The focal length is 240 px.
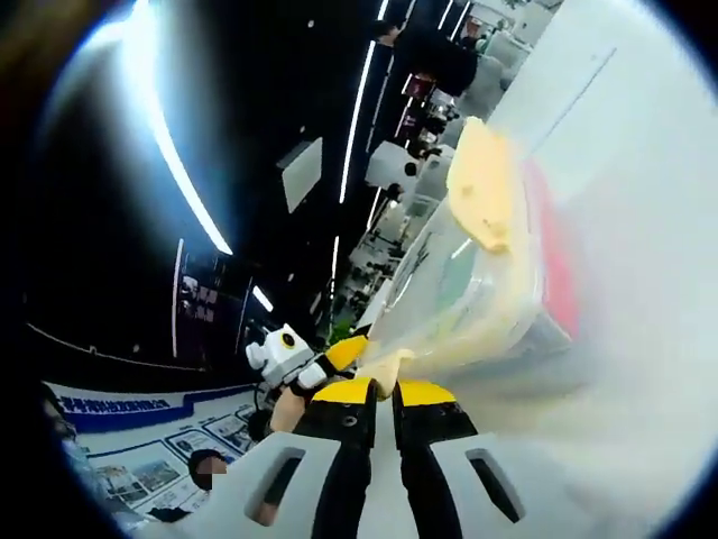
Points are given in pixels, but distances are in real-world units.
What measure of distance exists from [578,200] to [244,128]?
2.85 meters

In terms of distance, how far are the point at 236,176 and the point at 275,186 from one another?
83.2 cm

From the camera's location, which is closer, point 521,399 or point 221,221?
point 521,399

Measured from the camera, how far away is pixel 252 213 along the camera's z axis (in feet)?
9.47

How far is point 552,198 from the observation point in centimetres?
18.9

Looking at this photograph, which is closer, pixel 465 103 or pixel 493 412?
pixel 493 412

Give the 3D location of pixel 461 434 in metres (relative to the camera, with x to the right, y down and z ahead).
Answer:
(0.026, 0.053, 0.063)

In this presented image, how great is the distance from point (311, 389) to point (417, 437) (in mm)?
249

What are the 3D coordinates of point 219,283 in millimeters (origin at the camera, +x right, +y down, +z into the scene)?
(-605, 36, 729)

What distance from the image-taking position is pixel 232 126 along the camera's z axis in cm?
172.5

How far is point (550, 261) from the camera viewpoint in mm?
165

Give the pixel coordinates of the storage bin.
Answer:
[493, 281]

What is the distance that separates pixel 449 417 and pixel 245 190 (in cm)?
319.8

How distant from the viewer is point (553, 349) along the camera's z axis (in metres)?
0.12

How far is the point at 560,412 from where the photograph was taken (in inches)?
3.53

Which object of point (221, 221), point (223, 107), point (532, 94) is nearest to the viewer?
point (532, 94)

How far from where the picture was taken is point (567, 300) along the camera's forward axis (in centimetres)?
12.9

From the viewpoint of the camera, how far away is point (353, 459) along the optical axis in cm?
5.4
